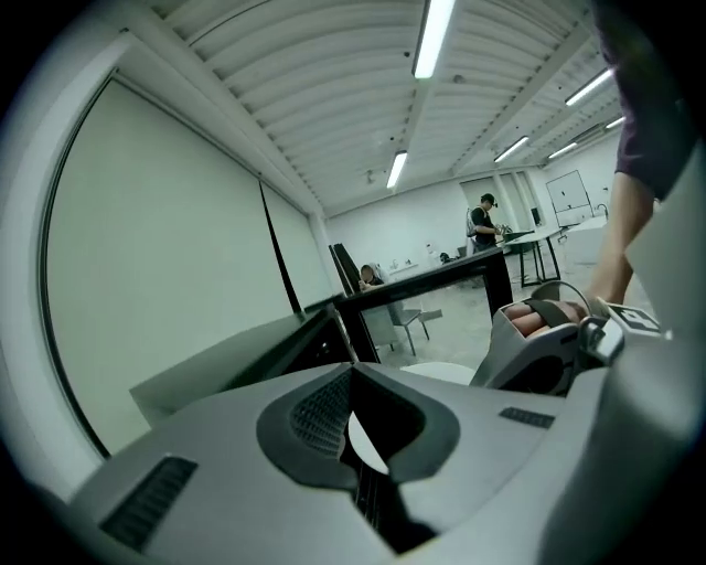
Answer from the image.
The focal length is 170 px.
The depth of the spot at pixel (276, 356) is 18 cm.
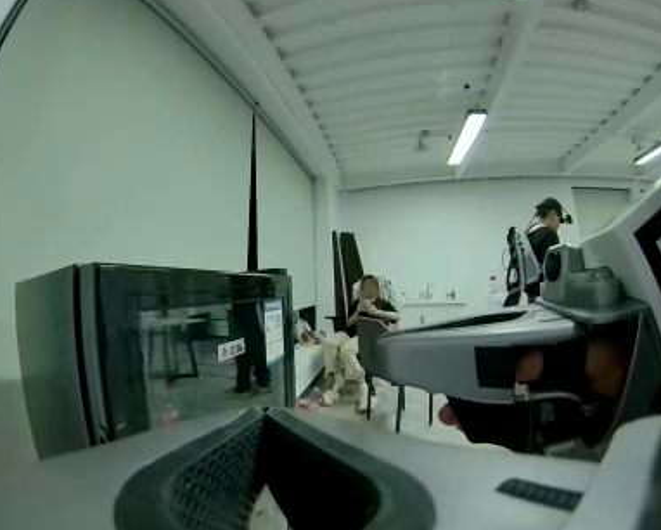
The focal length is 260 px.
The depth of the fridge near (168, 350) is 22 cm.
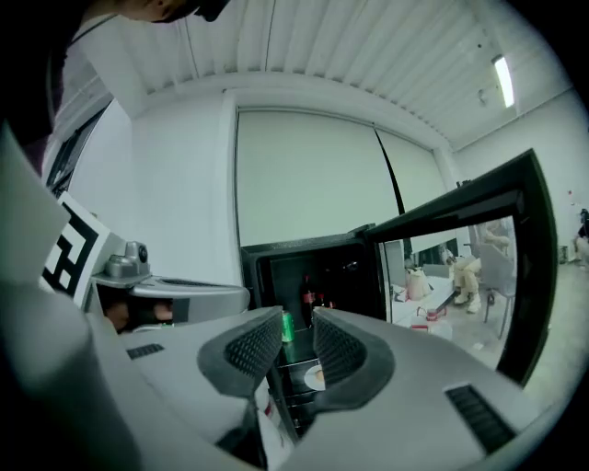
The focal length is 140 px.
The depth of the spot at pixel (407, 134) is 168 cm.
